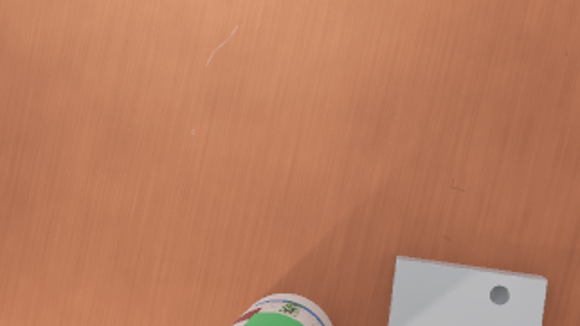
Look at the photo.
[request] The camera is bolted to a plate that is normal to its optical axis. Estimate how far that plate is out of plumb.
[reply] About 80°.
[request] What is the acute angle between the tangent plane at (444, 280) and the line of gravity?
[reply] About 90°.
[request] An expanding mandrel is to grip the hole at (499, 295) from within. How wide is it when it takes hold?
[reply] About 0.01 meters.
